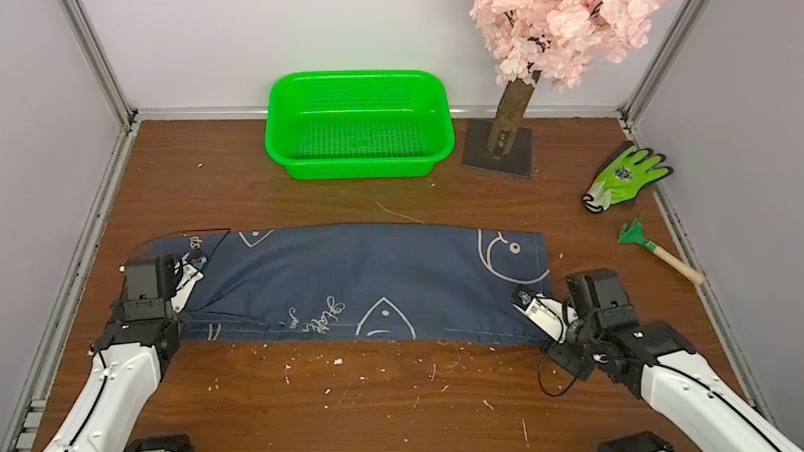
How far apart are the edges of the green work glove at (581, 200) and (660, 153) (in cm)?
23.0
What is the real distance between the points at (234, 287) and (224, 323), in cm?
6.9
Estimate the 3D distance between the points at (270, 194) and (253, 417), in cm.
42.3
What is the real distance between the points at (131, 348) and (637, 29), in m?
0.776
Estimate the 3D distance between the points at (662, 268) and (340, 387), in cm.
62.2
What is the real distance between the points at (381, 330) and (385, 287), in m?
0.089
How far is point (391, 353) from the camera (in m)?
0.883
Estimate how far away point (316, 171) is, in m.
1.136
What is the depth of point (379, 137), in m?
1.184
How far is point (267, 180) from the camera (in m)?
1.110
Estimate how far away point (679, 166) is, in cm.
110.6
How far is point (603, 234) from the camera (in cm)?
101.9
